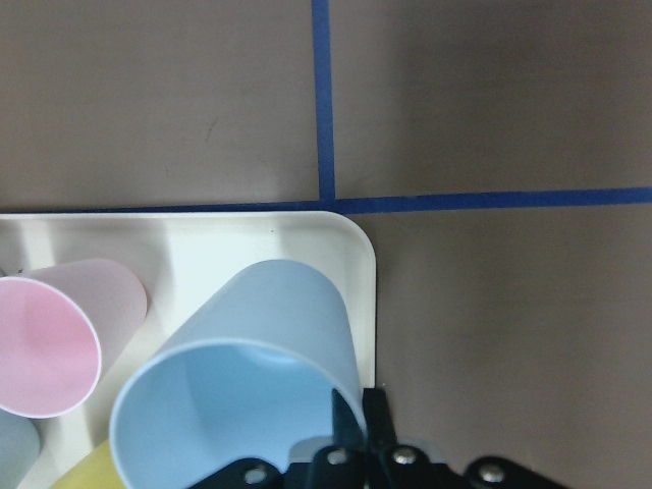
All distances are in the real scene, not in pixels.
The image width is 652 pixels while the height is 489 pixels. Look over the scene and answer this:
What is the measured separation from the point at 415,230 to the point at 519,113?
93 millimetres

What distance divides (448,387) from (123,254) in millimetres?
234

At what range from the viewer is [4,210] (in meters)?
0.304

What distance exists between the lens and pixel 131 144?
0.292 metres

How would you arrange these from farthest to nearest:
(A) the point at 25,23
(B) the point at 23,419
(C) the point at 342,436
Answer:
(B) the point at 23,419 > (A) the point at 25,23 > (C) the point at 342,436

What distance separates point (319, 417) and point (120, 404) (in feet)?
0.254

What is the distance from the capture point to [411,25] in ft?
0.895

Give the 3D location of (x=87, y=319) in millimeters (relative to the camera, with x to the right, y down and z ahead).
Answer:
(-118, 36, 231)

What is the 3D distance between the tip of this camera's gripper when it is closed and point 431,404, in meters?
0.184

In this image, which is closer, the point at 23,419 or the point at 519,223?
the point at 519,223

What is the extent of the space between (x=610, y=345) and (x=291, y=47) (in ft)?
0.918

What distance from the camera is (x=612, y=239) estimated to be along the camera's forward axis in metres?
0.297

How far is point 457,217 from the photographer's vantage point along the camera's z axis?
0.974 ft

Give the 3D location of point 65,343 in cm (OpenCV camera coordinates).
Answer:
(-16.4, 6.1, 29.5)

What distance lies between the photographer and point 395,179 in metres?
0.293

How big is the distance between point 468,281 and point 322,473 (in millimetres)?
221

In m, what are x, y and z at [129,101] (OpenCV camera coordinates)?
(-0.121, -0.088, 0.287)

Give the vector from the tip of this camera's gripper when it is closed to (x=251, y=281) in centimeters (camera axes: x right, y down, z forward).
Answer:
(-4.4, -4.3, 3.2)

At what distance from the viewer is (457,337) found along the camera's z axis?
315 millimetres

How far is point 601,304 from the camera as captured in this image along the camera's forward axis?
0.307 meters

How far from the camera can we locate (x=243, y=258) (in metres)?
0.305

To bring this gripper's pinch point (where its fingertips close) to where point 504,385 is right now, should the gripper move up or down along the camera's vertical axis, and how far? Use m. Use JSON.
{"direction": "down", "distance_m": 0.037}

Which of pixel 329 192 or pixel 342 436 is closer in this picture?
pixel 342 436

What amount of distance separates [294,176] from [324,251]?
0.050 m

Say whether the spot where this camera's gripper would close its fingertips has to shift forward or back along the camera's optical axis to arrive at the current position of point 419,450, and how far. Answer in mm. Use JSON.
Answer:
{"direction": "back", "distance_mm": 44}

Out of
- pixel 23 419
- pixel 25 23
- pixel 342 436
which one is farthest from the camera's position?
pixel 23 419
